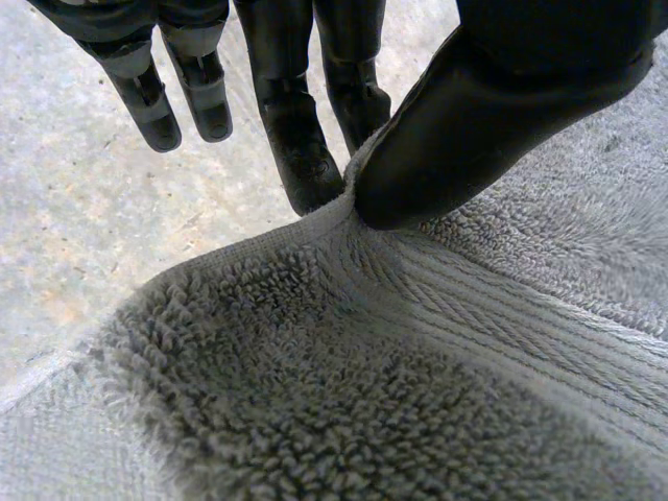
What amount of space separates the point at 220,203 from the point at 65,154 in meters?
0.165

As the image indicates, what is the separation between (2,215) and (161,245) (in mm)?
146

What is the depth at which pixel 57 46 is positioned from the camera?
423mm

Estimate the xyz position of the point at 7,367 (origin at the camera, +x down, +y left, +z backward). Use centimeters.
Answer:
(10.9, 31.3, -38.9)

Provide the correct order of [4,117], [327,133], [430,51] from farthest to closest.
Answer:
[430,51]
[327,133]
[4,117]

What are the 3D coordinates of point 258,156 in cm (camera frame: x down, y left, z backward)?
(-12.5, 9.8, -52.3)

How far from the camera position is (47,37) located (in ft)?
1.376

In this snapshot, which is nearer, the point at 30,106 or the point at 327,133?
the point at 30,106

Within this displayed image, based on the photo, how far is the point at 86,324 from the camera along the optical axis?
420 millimetres

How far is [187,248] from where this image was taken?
1.554 ft

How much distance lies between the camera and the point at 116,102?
44.7cm

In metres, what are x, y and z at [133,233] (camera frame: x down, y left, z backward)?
(-0.023, 0.221, -0.447)

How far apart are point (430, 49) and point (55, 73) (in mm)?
542

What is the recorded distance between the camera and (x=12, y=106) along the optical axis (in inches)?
15.83

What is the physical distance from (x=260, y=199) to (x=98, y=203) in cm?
18.0

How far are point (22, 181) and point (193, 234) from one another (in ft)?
0.560

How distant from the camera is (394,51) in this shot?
0.642 meters

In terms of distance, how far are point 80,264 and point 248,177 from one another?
210 mm

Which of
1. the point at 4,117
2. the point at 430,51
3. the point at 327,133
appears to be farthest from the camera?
the point at 430,51

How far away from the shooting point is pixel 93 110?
0.435 metres

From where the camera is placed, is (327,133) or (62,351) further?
(327,133)

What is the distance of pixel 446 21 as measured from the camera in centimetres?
70.3

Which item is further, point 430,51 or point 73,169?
point 430,51
